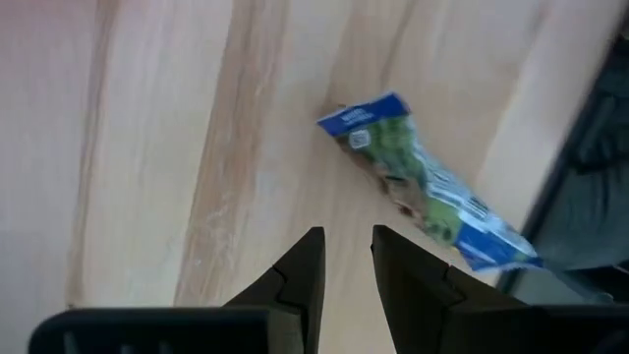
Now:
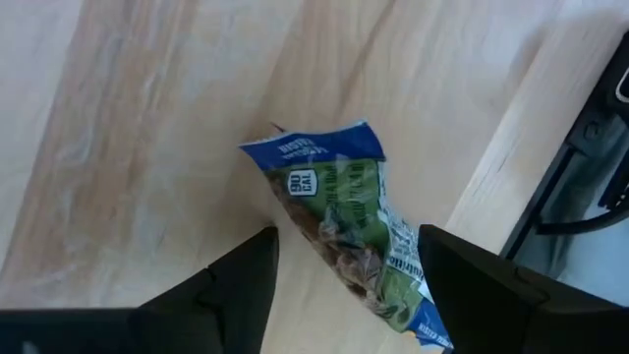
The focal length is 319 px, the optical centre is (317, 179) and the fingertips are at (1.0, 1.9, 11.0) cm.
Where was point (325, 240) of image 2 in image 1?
[380, 176]
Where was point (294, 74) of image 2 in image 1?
[348, 65]
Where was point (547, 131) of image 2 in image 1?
[569, 76]
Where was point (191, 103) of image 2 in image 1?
[285, 100]
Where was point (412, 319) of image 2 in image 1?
[455, 238]
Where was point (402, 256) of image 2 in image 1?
[442, 191]
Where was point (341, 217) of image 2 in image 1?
[388, 158]
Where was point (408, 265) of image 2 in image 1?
[448, 198]
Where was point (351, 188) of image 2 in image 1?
[392, 137]
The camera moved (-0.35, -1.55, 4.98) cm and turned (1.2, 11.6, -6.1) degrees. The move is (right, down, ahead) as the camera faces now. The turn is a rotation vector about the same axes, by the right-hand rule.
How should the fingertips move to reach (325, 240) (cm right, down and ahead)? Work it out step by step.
Same point in image 1: (380, 176)
Lens distortion: small
With the camera's turn undone = (380, 176) rotated by (-1.2, -11.6, 6.1) degrees = (314, 186)
Parallax in y = 186 − 240 = -54 px
Pixels from centre = 186 − 179 = 7 px
Depth = (focal length × move down − pixels from centre × move ahead) ÷ parallax = (319 × (-1.55) − 7 × 4.98) ÷ (-54) = (-494.45 − 34.86) ÷ (-54) = -529.31 ÷ (-54) = 9.8 cm
Right of the camera = (x − centre x) × depth ÷ focal length = (325 − 317) × 9.8 ÷ 319 = 0.2 cm
Down from the camera = (y − centre y) × depth ÷ focal length = (240 − 179) × 9.8 ÷ 319 = 1.9 cm
Offset = (right, down, depth) − fingertips = (0.2, 1.9, 9.8) − (1.0, 1.9, 11.0) = (-0.8, 0.0, -1.2) cm
Between the fingers? yes
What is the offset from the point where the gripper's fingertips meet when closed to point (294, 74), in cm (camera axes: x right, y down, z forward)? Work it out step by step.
Same point in image 1: (348, 65)
Lens distortion: small
With the camera's turn undone = (348, 65) rotated by (-1.2, -11.6, 6.1) degrees = (295, 73)
Parallax in x = 295 − 294 = 1 px, too small to triangulate
Estimated depth ≈ 10.2 cm
Right of the camera = (x − centre x) × depth ÷ focal length = (294 − 317) × 10.2 ÷ 319 = -0.7 cm
Down from the camera = (y − centre y) × depth ÷ focal length = (74 − 179) × 10.2 ÷ 319 = -3.4 cm
Offset = (right, down, depth) − fingertips = (-0.7, -3.4, 10.2) − (1.0, 1.9, 11.0) = (-1.7, -5.3, -0.8) cm
Between the fingers? no
